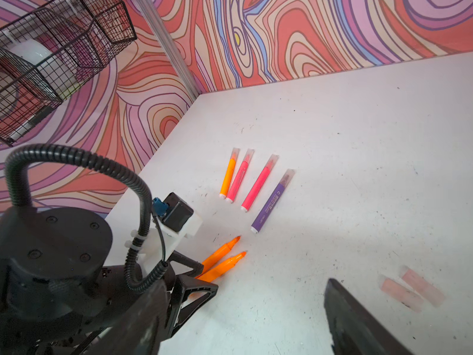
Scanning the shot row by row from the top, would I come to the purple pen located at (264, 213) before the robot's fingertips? Yes.
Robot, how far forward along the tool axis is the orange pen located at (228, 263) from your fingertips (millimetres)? The orange pen located at (228, 263): 174 mm.
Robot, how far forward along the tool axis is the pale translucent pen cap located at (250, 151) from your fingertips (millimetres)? The pale translucent pen cap located at (250, 151): 396 mm.
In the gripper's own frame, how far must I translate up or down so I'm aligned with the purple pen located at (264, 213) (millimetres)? For the arm to point straight at the purple pen located at (264, 213), its up/down shift in the end effector's frame is 129 mm down.
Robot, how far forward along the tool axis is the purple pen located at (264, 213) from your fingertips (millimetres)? The purple pen located at (264, 213): 234 mm.
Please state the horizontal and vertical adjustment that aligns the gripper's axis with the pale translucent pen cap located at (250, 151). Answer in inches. In the gripper frame, pointing the fingers straight at the pale translucent pen cap located at (250, 151) calls for a shift of 0.5 in right and 2.9 in down.
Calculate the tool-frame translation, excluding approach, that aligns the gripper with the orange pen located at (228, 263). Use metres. The alignment correction needed for the orange pen located at (228, 263) in gripper coordinates is 0.027 m left and 0.179 m down.
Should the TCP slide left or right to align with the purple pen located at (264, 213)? The answer is right.
